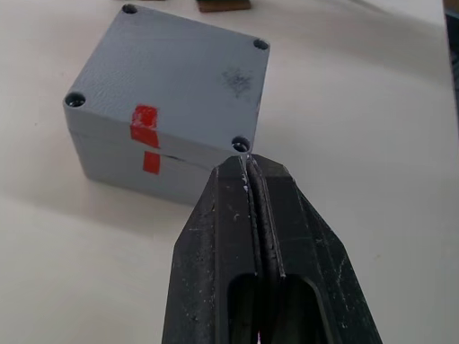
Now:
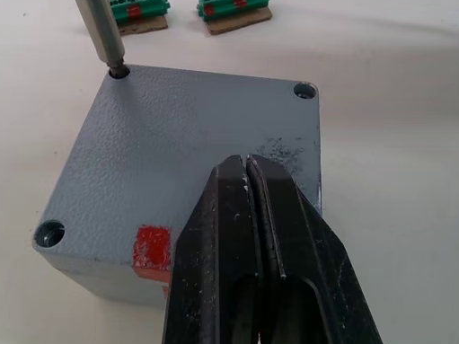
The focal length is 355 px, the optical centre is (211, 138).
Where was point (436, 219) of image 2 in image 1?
[346, 165]
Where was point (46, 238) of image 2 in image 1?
[71, 103]
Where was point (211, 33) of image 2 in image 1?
[200, 10]
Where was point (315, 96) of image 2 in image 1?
[267, 49]
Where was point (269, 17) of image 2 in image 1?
[248, 8]
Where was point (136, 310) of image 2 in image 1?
[116, 191]
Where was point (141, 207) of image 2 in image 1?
[140, 94]
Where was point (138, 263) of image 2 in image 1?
[135, 124]
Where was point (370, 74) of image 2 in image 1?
[319, 62]
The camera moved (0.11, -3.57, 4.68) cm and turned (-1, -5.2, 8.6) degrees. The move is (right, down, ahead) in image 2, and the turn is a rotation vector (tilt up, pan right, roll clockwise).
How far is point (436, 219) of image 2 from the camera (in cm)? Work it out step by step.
In image 1: (346, 165)
Lens distortion: small
Corrected for the turn = (346, 165) rotated by (1, 5.2, -8.6) degrees = (386, 136)
Parallax in y = 136 − 219 = -83 px
Pixels from centre = 136 − 138 = -2 px
Depth = (focal length × move down − pixels from centre × move ahead) / parallax = (355 × (-3.57) − (-2) × 4.68) / (-83) = (-1267.35 − (-9.36)) / (-83) = -1257.99 / (-83) = 15.2 cm
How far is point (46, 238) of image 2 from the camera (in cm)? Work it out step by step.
In image 1: (71, 103)
Lens distortion: small
Corrected for the turn = (71, 103) rotated by (1, 5.2, -8.6) degrees = (103, 116)
Parallax in y = 116 − 238 = -122 px
Pixels from centre = 116 − 138 = -22 px
Depth = (focal length × move down − pixels from centre × move ahead) / parallax = (355 × (-3.57) − (-22) × 4.68) / (-122) = (-1267.35 − (-102.96)) / (-122) = -1164.39 / (-122) = 9.5 cm
